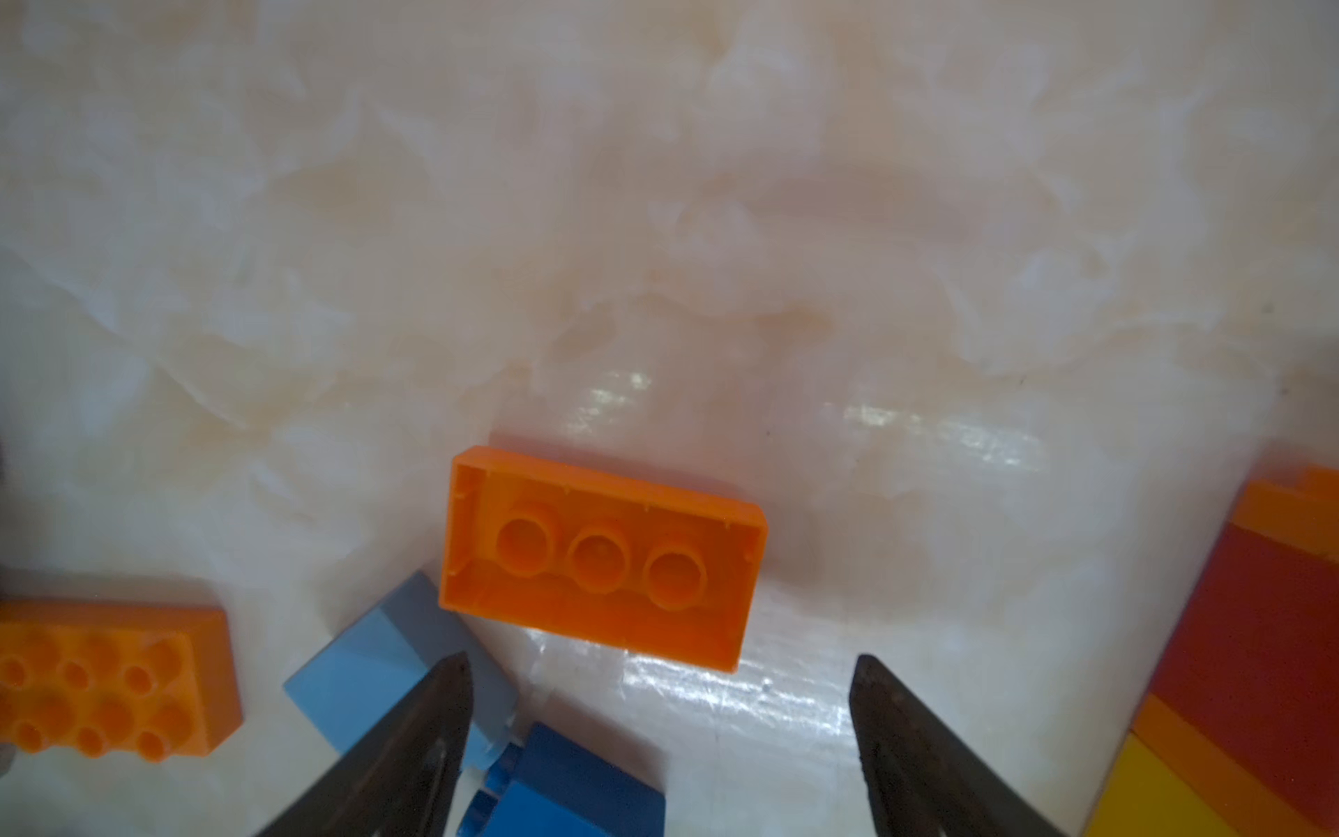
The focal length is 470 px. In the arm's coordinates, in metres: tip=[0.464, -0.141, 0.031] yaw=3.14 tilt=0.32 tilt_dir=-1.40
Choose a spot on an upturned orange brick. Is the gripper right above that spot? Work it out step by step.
Upturned orange brick: pixel (605, 562)
Where the gripper would land: (661, 665)
Offset right in the picture ≈ -0.012 m
Offset up in the picture ≈ 0.019 m
Picture right, in the arm's axes = (cos(yaw), sin(yaw)) = (cos(3.14), sin(3.14)) = (-1.000, 0.002)
Picture up, in the arm's axes = (-sin(yaw), cos(yaw)) = (-0.002, -1.000)
Move = offset right · picture right + offset up · picture up = -0.012 · (-1.000, 0.002) + 0.019 · (-0.002, -1.000) = (0.012, -0.019) m
New position = tip + move = (0.464, -0.141) + (0.012, -0.019) = (0.476, -0.160) m
Distance to move = √(0.012² + (-0.019)²) = 0.022 m
Lined up (within 0.02 m)? 0.022 ≥ 0.02, so no
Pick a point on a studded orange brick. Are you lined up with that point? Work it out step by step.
Studded orange brick: pixel (108, 681)
Where the gripper would land: (661, 665)
Offset right in the picture ≈ -0.136 m
Offset up in the picture ≈ -0.014 m
Picture right, in the arm's axes = (cos(yaw), sin(yaw)) = (cos(3.14), sin(3.14)) = (-1.000, 0.002)
Picture up, in the arm's axes = (-sin(yaw), cos(yaw)) = (-0.002, -1.000)
Move = offset right · picture right + offset up · picture up = -0.136 · (-1.000, 0.002) + (-0.014) · (-0.002, -1.000) = (0.136, 0.014) m
New position = tip + move = (0.464, -0.141) + (0.136, 0.014) = (0.600, -0.127) m
Distance to move = √(0.136² + 0.014²) = 0.137 m
Lined up (within 0.02 m)? 0.137 ≥ 0.02, so no
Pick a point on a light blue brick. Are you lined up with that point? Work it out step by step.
Light blue brick: pixel (377, 671)
Where the gripper would land: (661, 665)
Offset right in the picture ≈ -0.062 m
Offset up in the picture ≈ -0.004 m
Picture right, in the arm's axes = (cos(yaw), sin(yaw)) = (cos(3.14), sin(3.14)) = (-1.000, 0.002)
Picture up, in the arm's axes = (-sin(yaw), cos(yaw)) = (-0.002, -1.000)
Move = offset right · picture right + offset up · picture up = -0.062 · (-1.000, 0.002) + (-0.004) · (-0.002, -1.000) = (0.062, 0.004) m
New position = tip + move = (0.464, -0.141) + (0.062, 0.004) = (0.526, -0.137) m
Distance to move = √(0.062² + 0.004²) = 0.062 m
Lined up (within 0.02 m)? 0.062 ≥ 0.02, so no
